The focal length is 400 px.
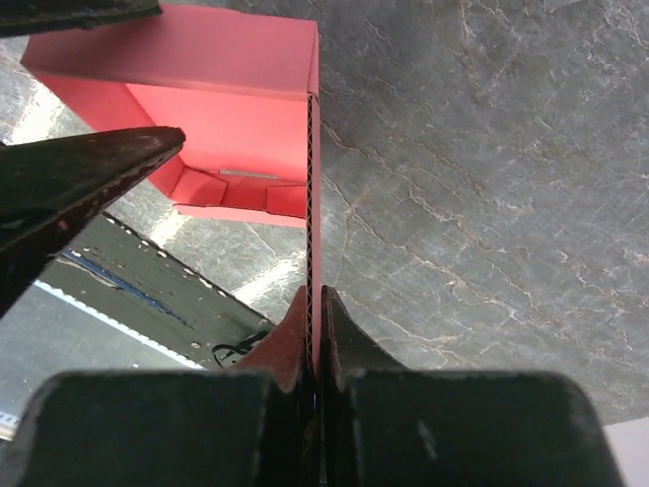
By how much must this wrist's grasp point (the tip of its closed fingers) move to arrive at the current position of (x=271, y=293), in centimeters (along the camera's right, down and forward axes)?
(-4.1, 2.3, 18.2)

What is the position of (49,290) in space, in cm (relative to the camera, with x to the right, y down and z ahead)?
(-24.6, 4.2, 35.2)

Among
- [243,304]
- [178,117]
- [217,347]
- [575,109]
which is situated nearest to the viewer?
[178,117]

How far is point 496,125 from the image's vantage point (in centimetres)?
21.7

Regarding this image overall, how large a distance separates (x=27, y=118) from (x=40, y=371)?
356mm

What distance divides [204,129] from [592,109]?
0.653 feet

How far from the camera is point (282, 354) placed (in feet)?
0.28

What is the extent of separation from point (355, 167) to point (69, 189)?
0.566 ft

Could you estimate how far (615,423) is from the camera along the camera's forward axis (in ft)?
0.10

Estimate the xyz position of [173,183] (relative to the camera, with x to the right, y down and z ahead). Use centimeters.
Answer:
(-8.2, -3.4, 21.8)

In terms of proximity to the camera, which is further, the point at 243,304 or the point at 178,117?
the point at 243,304

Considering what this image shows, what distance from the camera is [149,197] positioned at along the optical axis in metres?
0.27

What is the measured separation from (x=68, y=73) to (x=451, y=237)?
0.23 m

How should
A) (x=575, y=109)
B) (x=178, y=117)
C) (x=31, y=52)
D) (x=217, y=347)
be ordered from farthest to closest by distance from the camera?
1. (x=217, y=347)
2. (x=575, y=109)
3. (x=178, y=117)
4. (x=31, y=52)

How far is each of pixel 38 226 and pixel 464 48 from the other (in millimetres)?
193

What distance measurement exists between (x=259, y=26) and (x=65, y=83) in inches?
2.63

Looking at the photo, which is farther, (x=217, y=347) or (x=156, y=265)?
(x=217, y=347)

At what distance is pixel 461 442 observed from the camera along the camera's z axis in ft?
0.10

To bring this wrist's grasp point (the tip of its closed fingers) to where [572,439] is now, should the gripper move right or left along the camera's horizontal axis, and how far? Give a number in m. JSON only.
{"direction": "right", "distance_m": 0.021}

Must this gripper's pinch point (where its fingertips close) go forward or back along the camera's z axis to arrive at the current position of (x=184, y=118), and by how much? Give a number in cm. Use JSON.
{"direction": "forward", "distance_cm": 2.6}

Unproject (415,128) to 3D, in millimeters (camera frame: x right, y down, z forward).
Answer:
(52, -65, 222)

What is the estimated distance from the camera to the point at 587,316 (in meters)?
0.32

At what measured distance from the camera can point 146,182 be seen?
0.27 meters

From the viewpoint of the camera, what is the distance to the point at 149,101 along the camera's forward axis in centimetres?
16.5

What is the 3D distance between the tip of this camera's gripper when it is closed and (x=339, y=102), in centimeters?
11.7

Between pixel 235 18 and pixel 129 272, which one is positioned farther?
pixel 129 272

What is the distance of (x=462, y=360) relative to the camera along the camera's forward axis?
1.223 feet
